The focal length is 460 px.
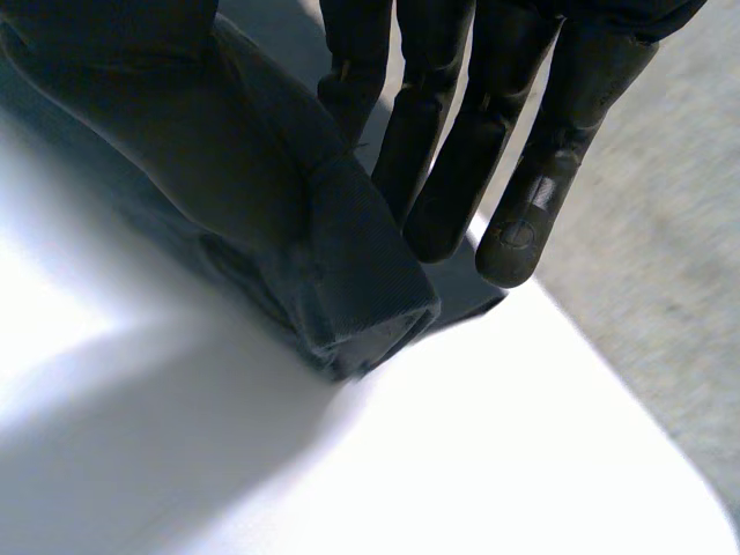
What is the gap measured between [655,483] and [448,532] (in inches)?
13.32

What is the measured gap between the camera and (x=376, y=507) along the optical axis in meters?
0.243

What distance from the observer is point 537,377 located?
450 millimetres

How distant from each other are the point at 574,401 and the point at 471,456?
0.210m

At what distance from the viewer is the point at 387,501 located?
250 millimetres

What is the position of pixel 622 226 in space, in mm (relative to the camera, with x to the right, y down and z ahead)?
(318, -59, 561)

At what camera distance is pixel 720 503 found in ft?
1.833

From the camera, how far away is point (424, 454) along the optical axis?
28.9 centimetres

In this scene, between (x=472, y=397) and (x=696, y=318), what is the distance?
361mm

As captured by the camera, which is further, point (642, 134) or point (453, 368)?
point (642, 134)

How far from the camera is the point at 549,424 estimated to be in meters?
0.411

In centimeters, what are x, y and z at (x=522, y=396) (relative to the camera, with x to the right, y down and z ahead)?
(14.1, 11.0, 41.0)

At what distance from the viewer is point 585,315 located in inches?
23.75

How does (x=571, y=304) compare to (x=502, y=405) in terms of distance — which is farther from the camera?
(x=571, y=304)

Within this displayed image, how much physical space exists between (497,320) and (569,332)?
0.521 ft

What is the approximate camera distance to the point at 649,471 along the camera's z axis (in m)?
0.482

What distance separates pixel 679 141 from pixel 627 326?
0.229 m

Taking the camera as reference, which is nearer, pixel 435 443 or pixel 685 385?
pixel 435 443

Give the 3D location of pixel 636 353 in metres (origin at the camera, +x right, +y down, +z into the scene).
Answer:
(0.347, 0.102, 0.580)

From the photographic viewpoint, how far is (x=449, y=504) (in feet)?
0.904

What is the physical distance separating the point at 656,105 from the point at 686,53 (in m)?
0.057
